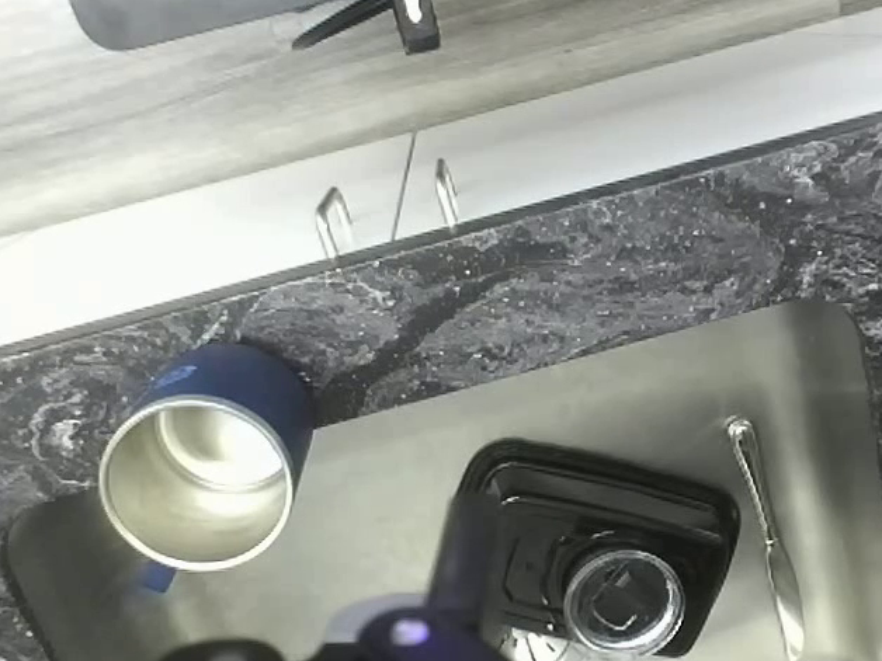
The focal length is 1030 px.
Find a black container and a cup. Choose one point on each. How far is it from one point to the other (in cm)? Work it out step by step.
Black container: pixel (586, 504), depth ≈ 73.8 cm
Cup: pixel (205, 455), depth ≈ 56.9 cm
Difference in the image plane ≈ 21.3 cm
Depth difference = 73.8 - 56.9 = 16.9 cm
Straight-line distance = √(difference in the image plane² + depth difference²) = √(21.3² + 16.9²) = 27.2 cm
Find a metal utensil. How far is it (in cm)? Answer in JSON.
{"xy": [785, 591], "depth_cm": 83.1}
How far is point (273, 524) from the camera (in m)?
0.508
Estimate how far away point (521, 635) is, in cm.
79.7
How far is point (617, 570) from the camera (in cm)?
73.8
